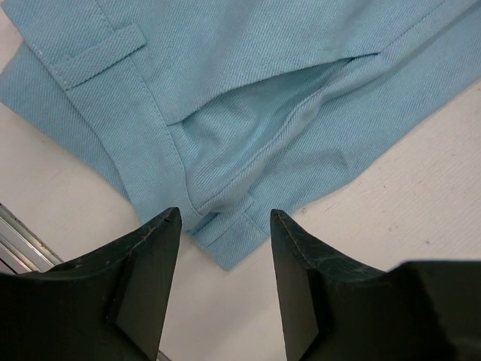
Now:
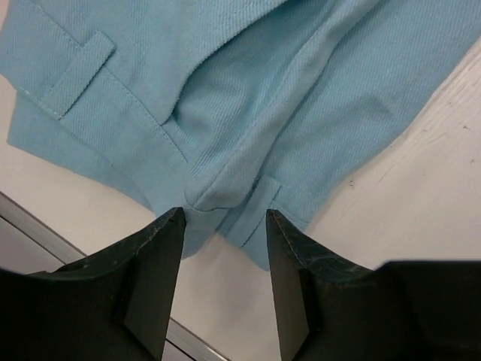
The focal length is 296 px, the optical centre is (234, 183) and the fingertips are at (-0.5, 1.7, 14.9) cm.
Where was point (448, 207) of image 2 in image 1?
[362, 240]
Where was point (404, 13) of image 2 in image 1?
[370, 99]
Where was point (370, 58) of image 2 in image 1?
[342, 123]
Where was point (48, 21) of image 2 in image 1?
out of view
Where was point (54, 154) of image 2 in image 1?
[43, 121]
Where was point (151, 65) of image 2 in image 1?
[175, 71]
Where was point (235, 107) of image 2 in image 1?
[245, 130]
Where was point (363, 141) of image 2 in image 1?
[324, 181]
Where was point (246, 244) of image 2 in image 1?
[211, 244]
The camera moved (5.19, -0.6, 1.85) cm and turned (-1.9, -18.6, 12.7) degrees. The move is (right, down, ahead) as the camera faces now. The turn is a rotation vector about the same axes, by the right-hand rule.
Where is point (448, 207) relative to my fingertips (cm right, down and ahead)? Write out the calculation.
Match in image 1: (362, 240)
Lens distortion: small
Without the rotation = (362, 240) rotated by (1.9, 18.6, -12.7) degrees = (510, 194)
Disparity in x = 510 − 448 = 62 px
Pixels from centre = 510 − 234 = 276 px
Depth = (focal length × move right − pixels from centre × move ahead) / disparity = (296 × 5.19 − 276 × 1.85) / 62 = (1536.24 − 510.6) / 62 = 1025.64 / 62 = 16.5 cm
Right of the camera = (x − centre x) × depth / focal length = (448 − 234) × 16.5 / 296 = 11.9 cm
Down from the camera = (y − centre y) × depth / focal length = (207 − 183) × 16.5 / 296 = 1.3 cm
From the fingertips = (right, down, depth) − fingertips = (11.9, 1.3, 16.5) − (-0.5, 1.7, 14.9) = (12.4, -0.4, 1.6) cm
Between the fingers? no
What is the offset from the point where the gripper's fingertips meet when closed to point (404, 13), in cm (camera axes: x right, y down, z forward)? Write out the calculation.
Match in image 1: (370, 99)
Lens distortion: small
Without the rotation = (370, 99) rotated by (1.9, 18.6, -12.7) degrees = (483, 20)
Disparity in x = 483 − 404 = 79 px
Pixels from centre = 483 − 234 = 249 px
Depth = (focal length × move right − pixels from centre × move ahead) / disparity = (296 × 5.19 − 249 × 1.85) / 79 = (1536.24 − 460.65) / 79 = 1075.59 / 79 = 13.6 cm
Right of the camera ≈ 7.9 cm
Down from the camera ≈ -7.9 cm
From the fingertips = (right, down, depth) − fingertips = (7.9, -7.9, 13.6) − (-0.5, 1.7, 14.9) = (8.4, -9.6, -1.3) cm
Between the fingers? no
